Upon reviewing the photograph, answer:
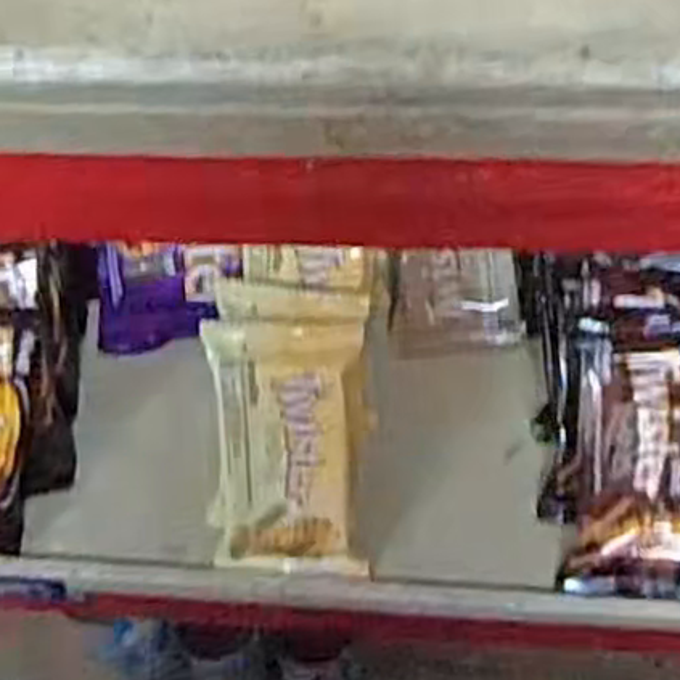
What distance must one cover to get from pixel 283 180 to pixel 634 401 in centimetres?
35.3

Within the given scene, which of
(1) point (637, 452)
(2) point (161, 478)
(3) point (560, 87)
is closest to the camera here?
(3) point (560, 87)

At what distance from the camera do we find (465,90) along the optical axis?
8.36 inches

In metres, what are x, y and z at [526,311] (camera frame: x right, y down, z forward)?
(0.109, -0.018, 0.626)

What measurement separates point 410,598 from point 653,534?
127 millimetres

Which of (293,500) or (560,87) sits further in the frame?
(293,500)

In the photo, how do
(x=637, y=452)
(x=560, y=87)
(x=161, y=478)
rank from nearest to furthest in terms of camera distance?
(x=560, y=87), (x=637, y=452), (x=161, y=478)

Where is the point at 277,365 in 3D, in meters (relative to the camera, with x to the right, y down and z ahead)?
(-0.031, 0.011, 0.534)

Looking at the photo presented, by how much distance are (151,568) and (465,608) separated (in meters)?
0.17

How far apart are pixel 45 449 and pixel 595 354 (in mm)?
307

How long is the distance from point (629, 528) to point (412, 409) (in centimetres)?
13.8

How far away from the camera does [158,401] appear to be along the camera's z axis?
64.5 centimetres

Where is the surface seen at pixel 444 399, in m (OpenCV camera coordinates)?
(0.060, 0.033, 0.625)

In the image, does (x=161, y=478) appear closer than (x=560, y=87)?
No

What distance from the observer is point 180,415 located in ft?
2.11

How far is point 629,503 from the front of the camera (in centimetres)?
54.7

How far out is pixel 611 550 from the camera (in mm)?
549

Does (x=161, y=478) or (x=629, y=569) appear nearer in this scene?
(x=629, y=569)

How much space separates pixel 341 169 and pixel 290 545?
1.168 ft

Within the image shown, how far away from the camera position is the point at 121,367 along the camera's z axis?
64.4 cm

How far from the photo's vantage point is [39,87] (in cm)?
21.9

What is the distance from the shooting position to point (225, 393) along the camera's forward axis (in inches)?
21.22

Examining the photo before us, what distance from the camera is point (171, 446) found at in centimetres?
64.1
